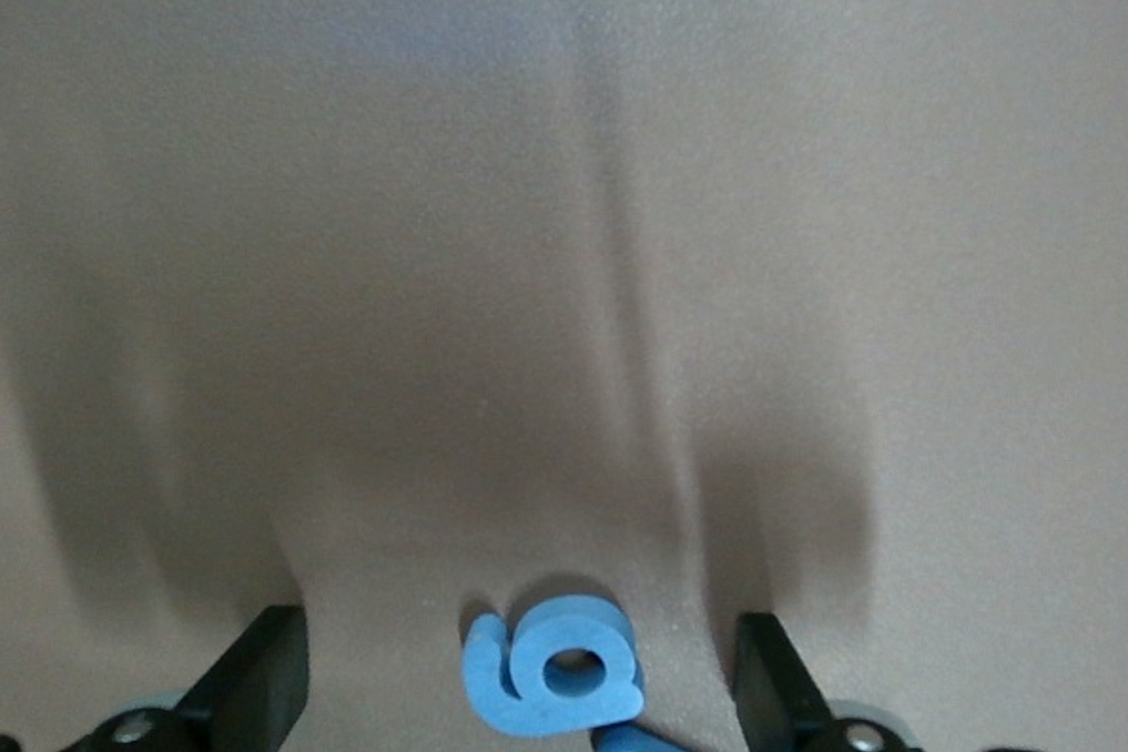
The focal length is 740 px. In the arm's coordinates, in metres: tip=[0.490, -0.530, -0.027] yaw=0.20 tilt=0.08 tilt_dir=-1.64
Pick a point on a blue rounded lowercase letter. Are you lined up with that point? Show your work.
Blue rounded lowercase letter: at (555, 667)
Going straight down, the gripper lands at: (523, 649)
Offset right in the image ~ 0.009 m
Offset up in the image ~ 0.007 m (measured parallel to the ground, though from here the point appears below the landing spot)
Image right, in the arm's axes = (cos(yaw), sin(yaw)) = (cos(0.20), sin(0.20)) = (0.980, 0.199)
Image up, in the arm's axes = (-sin(yaw), cos(yaw)) = (-0.199, 0.980)
Move = offset right * image right + offset up * image up = 0.009 * (0.980, 0.199) + 0.007 * (-0.199, 0.980) = (0.007, 0.009) m
New position = tip + move = (0.490, -0.530) + (0.007, 0.009) = (0.497, -0.521) m
Distance to move = sqrt(0.007**2 + 0.009**2) = 0.011 m
Lined up (within 0.02 m)? 0.011 < 0.02, so yes
